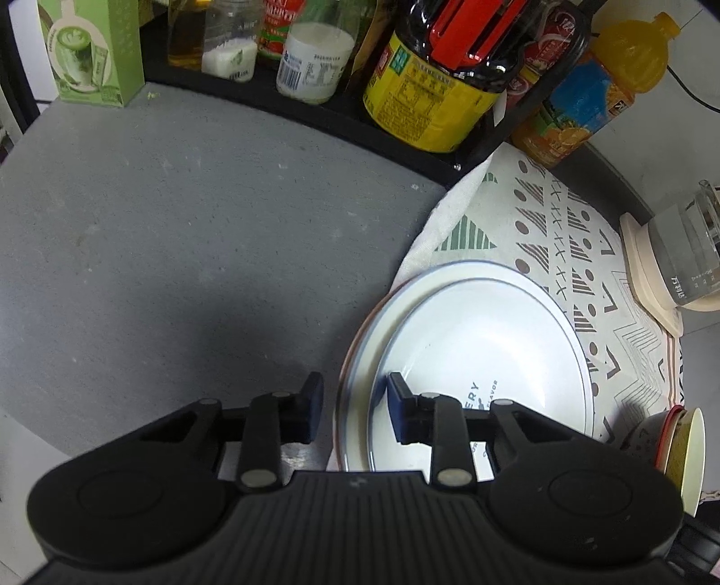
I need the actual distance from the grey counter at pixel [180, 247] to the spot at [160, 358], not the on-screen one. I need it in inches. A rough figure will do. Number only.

3

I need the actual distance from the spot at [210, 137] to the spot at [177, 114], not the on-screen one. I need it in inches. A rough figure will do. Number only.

2

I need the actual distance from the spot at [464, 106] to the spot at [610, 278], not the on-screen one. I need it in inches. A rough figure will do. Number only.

12

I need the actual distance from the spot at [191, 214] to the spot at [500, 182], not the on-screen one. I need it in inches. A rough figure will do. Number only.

11

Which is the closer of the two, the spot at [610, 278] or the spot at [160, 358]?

spot at [160, 358]

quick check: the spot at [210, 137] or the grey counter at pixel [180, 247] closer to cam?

grey counter at pixel [180, 247]

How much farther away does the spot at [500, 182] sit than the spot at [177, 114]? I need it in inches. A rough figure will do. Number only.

4

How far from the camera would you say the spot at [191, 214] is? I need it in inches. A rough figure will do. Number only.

8

